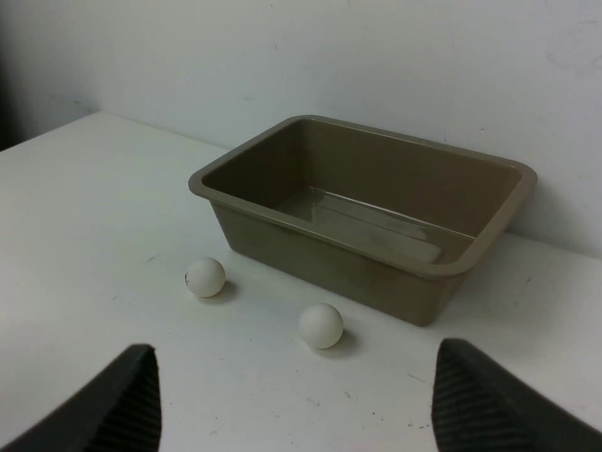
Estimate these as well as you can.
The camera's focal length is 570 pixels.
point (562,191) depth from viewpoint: 629 millimeters
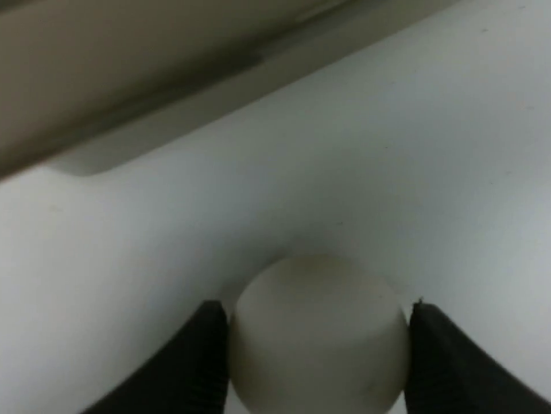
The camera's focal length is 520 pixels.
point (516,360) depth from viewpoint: 142 millimeters
